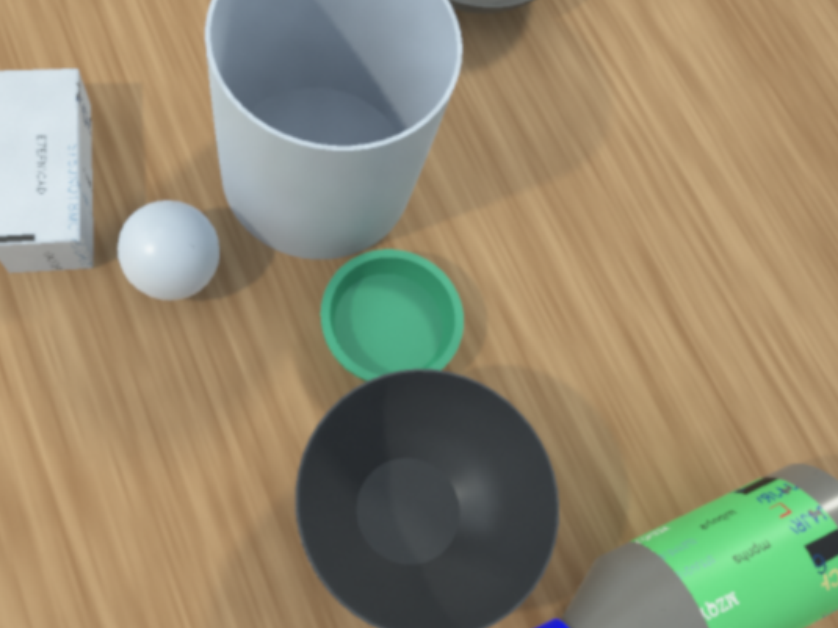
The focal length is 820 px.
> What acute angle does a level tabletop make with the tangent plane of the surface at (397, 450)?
35 deg
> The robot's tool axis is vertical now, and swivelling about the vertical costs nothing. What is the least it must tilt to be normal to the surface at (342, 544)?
41 deg
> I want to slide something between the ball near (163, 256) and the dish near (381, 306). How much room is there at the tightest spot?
2 in
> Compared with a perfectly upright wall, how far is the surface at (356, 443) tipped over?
46 deg
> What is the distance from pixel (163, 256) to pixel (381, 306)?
4 in
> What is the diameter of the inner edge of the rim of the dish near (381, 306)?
2 in
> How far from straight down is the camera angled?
22 deg
